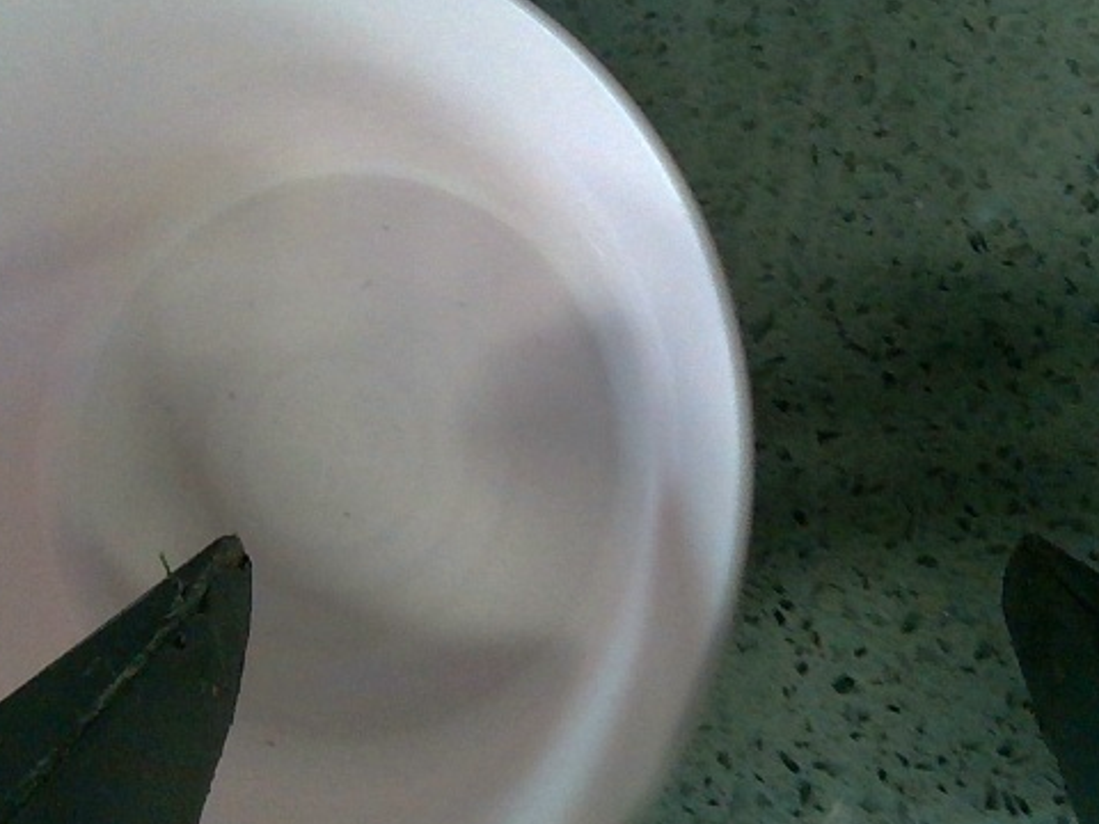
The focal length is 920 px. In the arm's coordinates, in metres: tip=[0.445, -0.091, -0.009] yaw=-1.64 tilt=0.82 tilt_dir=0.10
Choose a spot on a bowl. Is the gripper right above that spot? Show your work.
Bowl: pixel (97, 143)
Where the gripper would land: (640, 574)
Error right in the image: about -0.071 m
Error up in the image: about 0.055 m
Image right, in the arm's axes = (cos(yaw), sin(yaw)) = (cos(-1.64), sin(-1.64)) = (-0.069, -0.998)
Image up, in the arm's axes = (-sin(yaw), cos(yaw)) = (0.998, -0.069)
Move = error right * image right + error up * image up = -0.071 * (-0.069, -0.998) + 0.055 * (0.998, -0.069) = (0.060, 0.067) m
New position = tip + move = (0.445, -0.091) + (0.060, 0.067) = (0.505, -0.024) m
Distance to move = sqrt(0.060^2 + 0.067^2) = 0.090 m
Lined up (within 0.02 m)? 0.090 >= 0.02, so no
